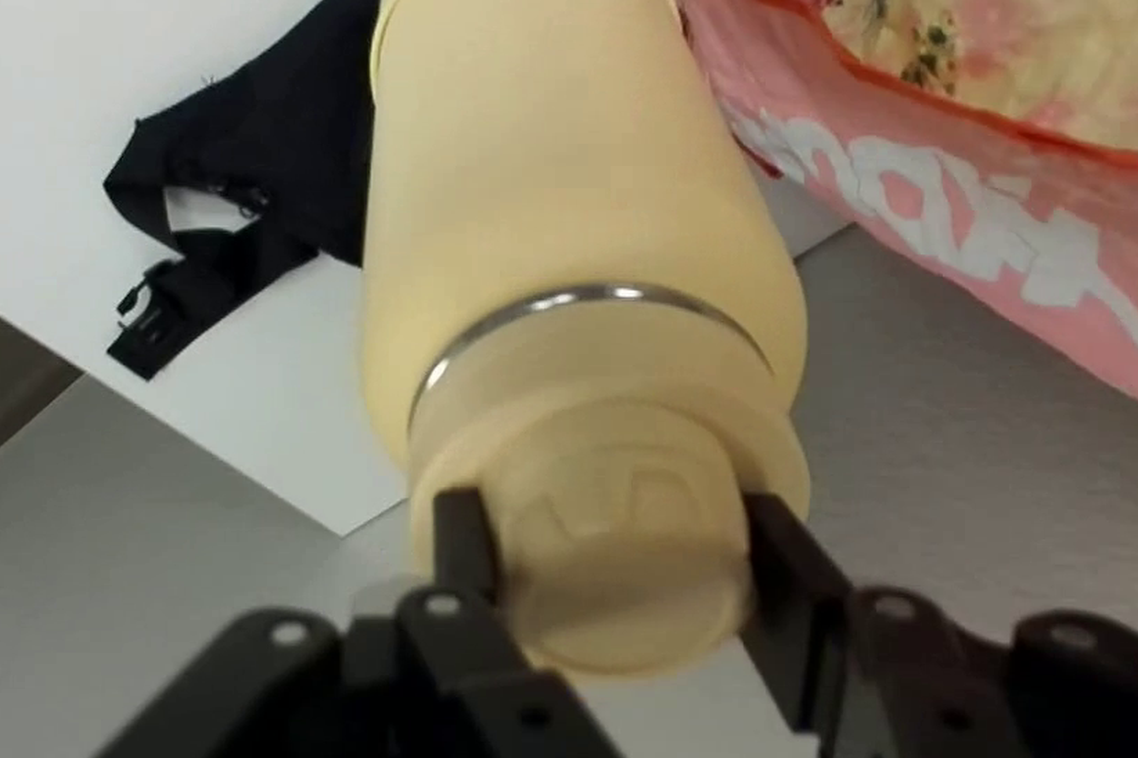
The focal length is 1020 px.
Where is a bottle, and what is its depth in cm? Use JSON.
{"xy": [564, 152], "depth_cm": 19.2}
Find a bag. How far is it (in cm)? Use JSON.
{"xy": [993, 223], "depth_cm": 34.1}
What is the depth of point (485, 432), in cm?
15.9
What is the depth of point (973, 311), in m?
0.578
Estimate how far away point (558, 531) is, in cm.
14.7
